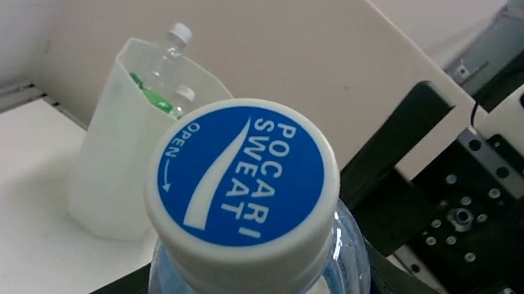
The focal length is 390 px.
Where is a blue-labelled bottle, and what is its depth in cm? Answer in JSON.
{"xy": [260, 275], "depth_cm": 6.7}
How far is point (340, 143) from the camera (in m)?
0.822
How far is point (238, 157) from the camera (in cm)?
7.3
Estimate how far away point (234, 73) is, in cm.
78.7
